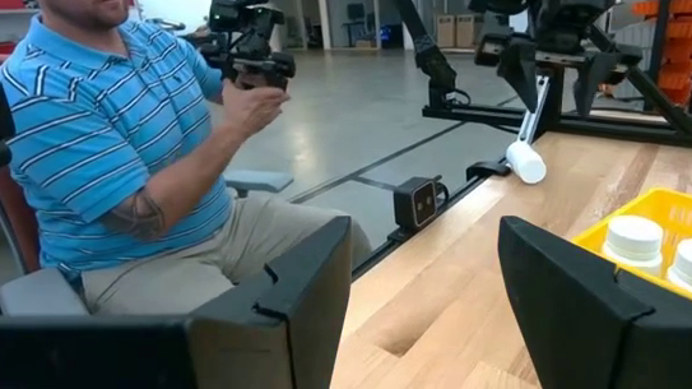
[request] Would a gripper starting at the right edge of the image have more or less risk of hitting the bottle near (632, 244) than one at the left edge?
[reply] more
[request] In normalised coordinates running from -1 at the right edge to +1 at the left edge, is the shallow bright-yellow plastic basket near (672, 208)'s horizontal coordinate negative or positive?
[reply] negative
